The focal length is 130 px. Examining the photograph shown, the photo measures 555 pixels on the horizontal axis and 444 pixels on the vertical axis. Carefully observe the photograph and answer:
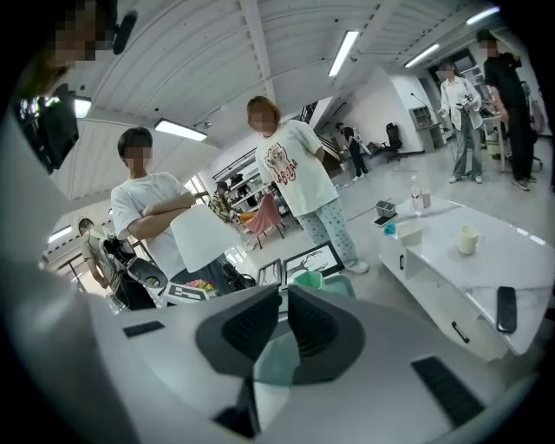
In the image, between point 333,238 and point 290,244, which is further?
point 290,244

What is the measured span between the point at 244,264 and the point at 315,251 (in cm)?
204.7

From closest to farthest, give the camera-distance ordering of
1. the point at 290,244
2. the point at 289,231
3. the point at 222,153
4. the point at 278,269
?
the point at 278,269 < the point at 290,244 < the point at 289,231 < the point at 222,153

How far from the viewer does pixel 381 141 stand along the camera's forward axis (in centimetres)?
325.4

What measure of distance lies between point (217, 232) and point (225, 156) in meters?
4.21

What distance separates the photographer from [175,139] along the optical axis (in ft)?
6.37

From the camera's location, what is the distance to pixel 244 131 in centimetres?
315.6

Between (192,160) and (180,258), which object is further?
(192,160)

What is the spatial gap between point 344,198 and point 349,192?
0.25 m

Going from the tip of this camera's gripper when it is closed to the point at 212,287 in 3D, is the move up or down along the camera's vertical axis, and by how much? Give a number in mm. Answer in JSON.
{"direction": "down", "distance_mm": 138}

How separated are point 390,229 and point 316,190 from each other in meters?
0.49

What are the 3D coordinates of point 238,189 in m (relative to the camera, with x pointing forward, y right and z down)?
(3.470, -1.149, -0.873)

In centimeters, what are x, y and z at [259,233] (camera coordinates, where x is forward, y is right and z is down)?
(234.2, -37.7, 22.9)

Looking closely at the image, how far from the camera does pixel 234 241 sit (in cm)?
41.6

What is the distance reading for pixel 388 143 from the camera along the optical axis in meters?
3.04

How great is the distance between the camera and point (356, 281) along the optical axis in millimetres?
898

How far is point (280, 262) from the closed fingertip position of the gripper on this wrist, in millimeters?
432

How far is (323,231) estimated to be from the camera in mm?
1010

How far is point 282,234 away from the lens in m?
2.57

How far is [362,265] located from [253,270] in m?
1.50

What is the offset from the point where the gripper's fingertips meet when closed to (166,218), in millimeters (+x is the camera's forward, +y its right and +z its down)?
(392, -528, -63)

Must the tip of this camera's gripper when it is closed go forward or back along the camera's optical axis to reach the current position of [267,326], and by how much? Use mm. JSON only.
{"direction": "back", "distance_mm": 24}

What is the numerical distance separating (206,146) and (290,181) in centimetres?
330.8

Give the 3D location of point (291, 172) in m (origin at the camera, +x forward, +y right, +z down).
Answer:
(0.790, 0.070, -0.307)

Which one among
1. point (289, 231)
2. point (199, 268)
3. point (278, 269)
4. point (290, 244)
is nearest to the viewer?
point (199, 268)

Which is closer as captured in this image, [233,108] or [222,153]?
[233,108]

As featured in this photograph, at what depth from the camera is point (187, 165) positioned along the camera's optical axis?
308.7 cm
